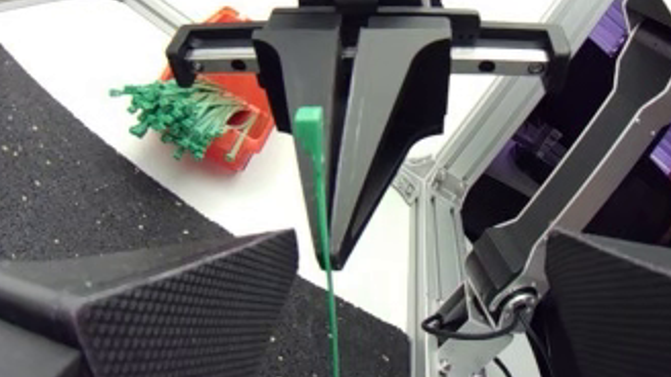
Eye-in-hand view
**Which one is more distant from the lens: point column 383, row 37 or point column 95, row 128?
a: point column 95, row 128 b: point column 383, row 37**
a: point column 95, row 128

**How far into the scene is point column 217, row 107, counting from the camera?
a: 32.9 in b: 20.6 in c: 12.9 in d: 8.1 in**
b: 20.6 in

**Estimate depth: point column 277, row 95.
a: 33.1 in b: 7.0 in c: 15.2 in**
b: 7.0 in

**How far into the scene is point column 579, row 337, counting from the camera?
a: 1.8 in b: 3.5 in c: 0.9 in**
b: 3.5 in

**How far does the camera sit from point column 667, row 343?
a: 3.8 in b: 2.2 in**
b: 2.2 in

